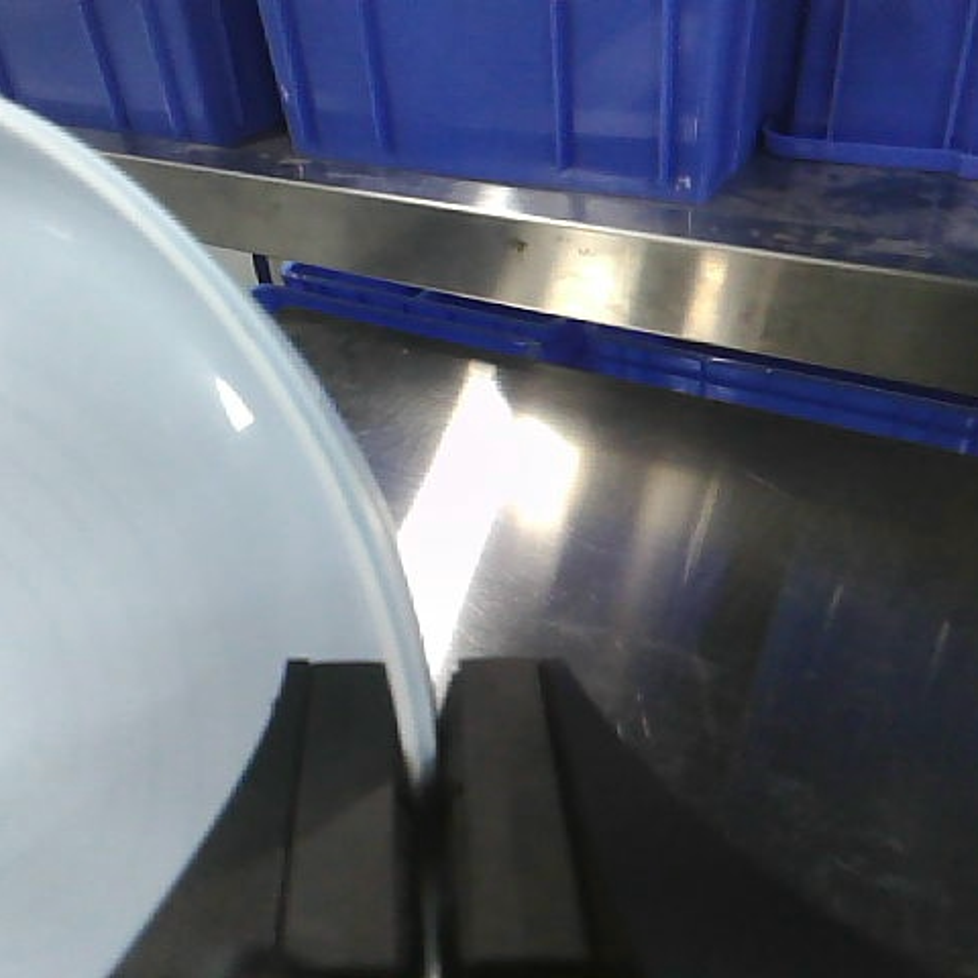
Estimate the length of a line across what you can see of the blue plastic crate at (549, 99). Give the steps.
Real size: about 32.3 cm
Opposite edges: (284, 99), (787, 99)
Size in the image = 787 - 284 = 503 px
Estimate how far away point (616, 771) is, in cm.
9.0
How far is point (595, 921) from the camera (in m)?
0.07
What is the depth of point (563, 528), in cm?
50.4
